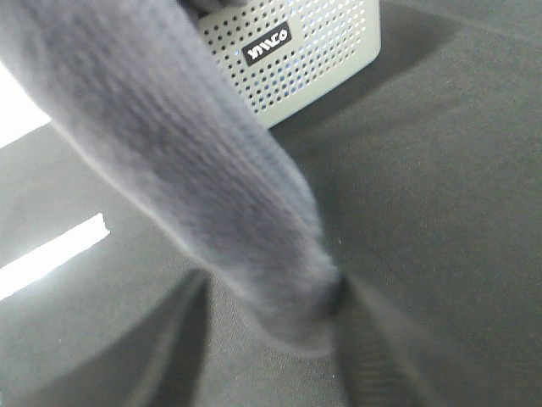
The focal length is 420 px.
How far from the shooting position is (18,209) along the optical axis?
483mm

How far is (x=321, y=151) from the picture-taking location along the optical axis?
0.419m

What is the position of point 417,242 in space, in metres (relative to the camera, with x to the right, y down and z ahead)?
(0.112, 0.040, 0.324)

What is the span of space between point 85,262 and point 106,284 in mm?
41

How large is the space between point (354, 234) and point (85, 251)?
0.859 ft

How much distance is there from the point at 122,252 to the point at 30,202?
0.163 meters

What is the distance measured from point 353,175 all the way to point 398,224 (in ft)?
0.224

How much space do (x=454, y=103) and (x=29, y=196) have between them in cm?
47.3

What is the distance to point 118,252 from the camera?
15.97 inches

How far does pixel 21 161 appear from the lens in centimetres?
54.9

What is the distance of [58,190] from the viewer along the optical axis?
490 millimetres

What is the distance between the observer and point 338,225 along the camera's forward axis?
35.5cm

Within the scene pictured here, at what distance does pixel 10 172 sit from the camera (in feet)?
1.761

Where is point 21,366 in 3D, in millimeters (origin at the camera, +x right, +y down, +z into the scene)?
(-202, 144, 346)

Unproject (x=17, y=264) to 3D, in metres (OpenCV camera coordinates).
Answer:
(-0.252, 0.075, 0.426)

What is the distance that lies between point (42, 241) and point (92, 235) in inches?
2.21

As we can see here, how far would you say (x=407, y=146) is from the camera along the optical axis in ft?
1.287

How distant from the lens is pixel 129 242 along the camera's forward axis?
41.1 centimetres
